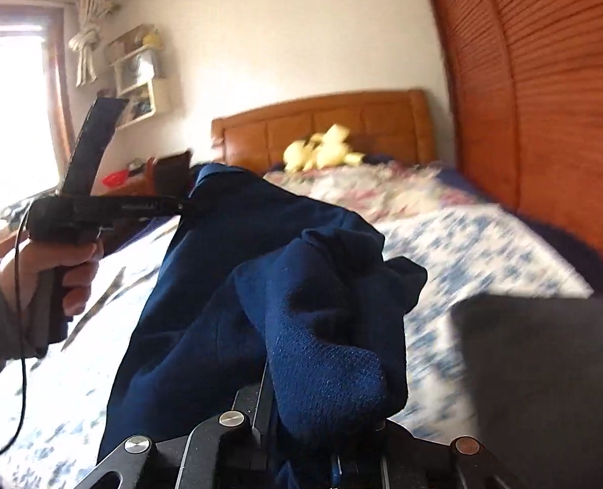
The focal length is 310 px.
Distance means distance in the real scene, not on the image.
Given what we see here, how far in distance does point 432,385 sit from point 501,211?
21.46 inches

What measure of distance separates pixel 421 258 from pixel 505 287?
21.3cm

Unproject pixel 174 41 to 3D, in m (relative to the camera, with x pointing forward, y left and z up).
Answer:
(1.905, 0.973, 1.633)

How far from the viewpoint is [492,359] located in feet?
0.878

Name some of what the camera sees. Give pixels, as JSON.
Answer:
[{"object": "dark grey garment", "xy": [584, 389]}]

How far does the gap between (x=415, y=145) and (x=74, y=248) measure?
6.329 feet

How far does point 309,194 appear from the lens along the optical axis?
153.7cm

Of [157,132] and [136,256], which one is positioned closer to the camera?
[136,256]

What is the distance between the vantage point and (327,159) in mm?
1735

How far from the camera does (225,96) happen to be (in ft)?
6.655

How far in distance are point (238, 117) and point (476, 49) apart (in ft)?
5.150

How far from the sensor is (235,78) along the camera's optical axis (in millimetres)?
1967

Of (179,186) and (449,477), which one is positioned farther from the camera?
(179,186)

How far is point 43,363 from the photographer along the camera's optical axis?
0.441m

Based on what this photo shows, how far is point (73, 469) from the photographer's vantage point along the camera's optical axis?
21.3 cm

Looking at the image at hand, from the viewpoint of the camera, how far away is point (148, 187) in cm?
146.9

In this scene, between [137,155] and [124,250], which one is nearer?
[124,250]

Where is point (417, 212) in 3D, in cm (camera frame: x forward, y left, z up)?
(84.6, -33.1, 9.6)
